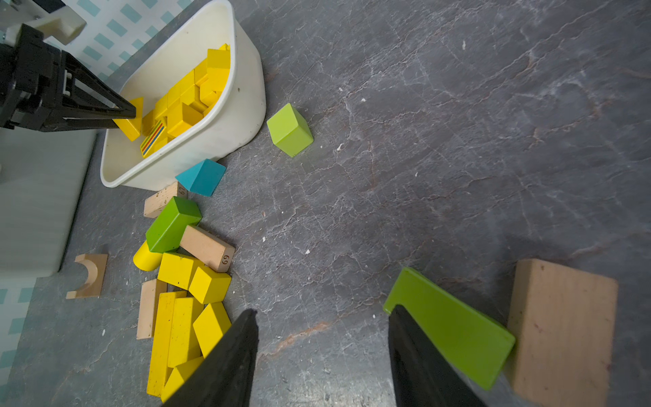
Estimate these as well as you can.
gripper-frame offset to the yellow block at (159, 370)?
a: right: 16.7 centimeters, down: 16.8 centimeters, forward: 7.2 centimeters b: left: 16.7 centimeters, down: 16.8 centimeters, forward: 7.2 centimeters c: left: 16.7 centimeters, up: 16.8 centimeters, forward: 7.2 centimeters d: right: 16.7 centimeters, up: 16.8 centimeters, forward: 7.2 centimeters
b: left: 16.7 centimeters, down: 16.8 centimeters, forward: 7.2 centimeters
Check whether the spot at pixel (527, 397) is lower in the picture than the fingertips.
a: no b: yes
b: yes
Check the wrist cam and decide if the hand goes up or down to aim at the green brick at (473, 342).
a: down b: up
a: down
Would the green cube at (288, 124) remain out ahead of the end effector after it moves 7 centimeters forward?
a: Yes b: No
a: Yes
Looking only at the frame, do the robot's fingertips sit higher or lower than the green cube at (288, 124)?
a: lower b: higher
a: lower
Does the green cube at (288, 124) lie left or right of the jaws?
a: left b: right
a: left
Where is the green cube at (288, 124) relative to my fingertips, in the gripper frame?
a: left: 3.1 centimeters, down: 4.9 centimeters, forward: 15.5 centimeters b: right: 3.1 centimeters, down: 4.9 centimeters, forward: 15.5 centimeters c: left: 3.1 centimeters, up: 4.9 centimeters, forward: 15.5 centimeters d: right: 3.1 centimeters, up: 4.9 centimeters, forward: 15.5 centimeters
c: left: 3.1 centimeters, up: 4.9 centimeters, forward: 15.5 centimeters
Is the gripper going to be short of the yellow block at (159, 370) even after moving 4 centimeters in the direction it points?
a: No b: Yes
b: Yes
